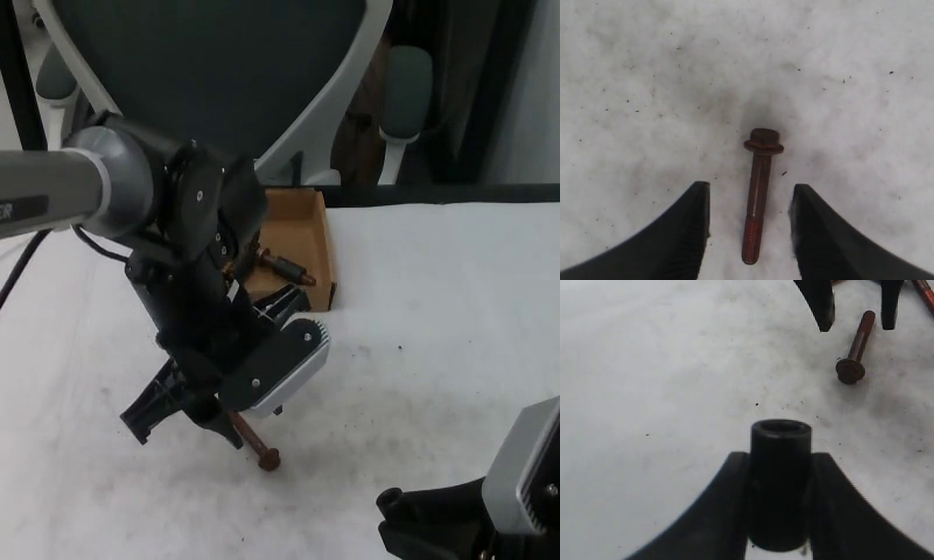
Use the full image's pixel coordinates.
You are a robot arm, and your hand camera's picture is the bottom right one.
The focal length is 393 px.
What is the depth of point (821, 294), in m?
0.249
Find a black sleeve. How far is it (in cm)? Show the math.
Pixel: (781, 497)
Edge pixels: (778, 551), (781, 418)
Apparent size = √((781 − 778)² + (551 − 418)²) = 133 px
True size ≈ 3.7 cm
Depth = focal length × true size / apparent size = 393 × 3.7 / 133 = 10.9 cm
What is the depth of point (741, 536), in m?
0.097
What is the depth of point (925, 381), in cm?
28.1
